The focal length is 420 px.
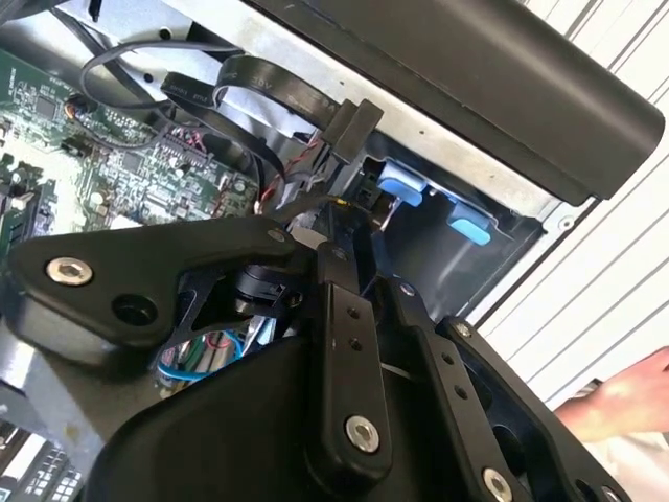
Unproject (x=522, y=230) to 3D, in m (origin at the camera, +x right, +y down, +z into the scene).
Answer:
(0.070, -0.007, 0.153)

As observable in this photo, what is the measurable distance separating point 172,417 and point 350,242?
86 mm

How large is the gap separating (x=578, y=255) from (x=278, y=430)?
0.339 meters

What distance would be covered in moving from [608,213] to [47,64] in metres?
0.409

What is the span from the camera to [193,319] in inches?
3.82

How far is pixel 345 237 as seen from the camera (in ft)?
0.458

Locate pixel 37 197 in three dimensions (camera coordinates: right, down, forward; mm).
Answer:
(-212, -37, 293)

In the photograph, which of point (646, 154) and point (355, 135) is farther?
point (646, 154)

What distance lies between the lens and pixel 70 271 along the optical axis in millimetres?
69

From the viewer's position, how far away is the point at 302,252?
0.390ft

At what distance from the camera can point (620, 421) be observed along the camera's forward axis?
1.775ft

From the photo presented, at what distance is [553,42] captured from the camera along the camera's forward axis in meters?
0.121

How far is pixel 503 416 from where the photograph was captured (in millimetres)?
101

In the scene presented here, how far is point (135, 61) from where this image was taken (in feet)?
0.860

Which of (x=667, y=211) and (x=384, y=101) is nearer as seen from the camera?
(x=384, y=101)

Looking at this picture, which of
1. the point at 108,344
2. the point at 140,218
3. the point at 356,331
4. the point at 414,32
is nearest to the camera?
the point at 108,344

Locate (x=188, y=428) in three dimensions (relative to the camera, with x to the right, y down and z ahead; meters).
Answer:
(-0.022, 0.027, 0.062)

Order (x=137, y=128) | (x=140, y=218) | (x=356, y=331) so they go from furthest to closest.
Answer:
(x=140, y=218) > (x=137, y=128) > (x=356, y=331)

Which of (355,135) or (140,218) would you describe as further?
(140,218)

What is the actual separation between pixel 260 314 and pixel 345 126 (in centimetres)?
5.2

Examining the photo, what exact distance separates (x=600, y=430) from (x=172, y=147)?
623 mm

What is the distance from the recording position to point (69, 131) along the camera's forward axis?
0.273 meters

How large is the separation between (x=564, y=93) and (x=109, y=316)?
13.3cm
